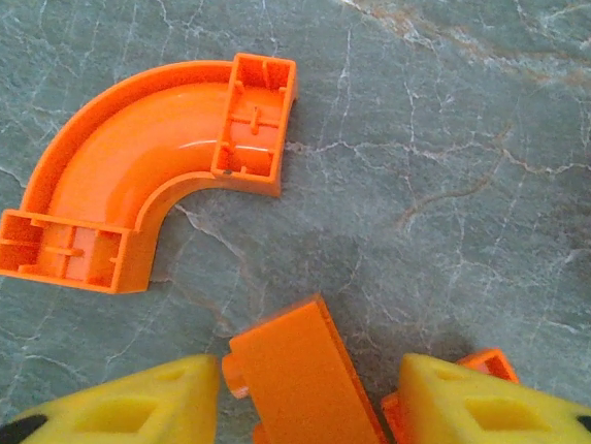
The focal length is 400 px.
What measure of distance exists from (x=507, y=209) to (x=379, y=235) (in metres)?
0.037

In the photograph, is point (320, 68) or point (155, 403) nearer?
point (155, 403)

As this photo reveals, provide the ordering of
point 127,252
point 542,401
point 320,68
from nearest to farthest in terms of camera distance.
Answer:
1. point 542,401
2. point 127,252
3. point 320,68

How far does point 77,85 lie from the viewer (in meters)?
0.122

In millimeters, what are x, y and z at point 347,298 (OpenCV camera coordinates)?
(14, 21, 111)

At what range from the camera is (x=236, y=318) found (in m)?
0.111

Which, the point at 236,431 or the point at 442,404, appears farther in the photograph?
the point at 236,431

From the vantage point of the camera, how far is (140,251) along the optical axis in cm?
10.5

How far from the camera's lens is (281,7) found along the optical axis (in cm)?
12.2

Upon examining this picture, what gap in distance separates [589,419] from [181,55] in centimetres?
12.9

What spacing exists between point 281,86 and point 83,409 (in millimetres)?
84

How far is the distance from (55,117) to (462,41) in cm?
12.3

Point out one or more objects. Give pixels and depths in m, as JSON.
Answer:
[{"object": "tilted orange block", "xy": [304, 380], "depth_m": 0.078}, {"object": "orange arch", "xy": [129, 185], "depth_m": 0.105}]

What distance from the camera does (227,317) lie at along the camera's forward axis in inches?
4.39

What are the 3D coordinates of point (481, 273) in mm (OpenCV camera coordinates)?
(51, 14, 110)

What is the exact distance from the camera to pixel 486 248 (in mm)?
110

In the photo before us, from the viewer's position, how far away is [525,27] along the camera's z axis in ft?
0.386

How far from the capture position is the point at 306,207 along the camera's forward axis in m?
0.114
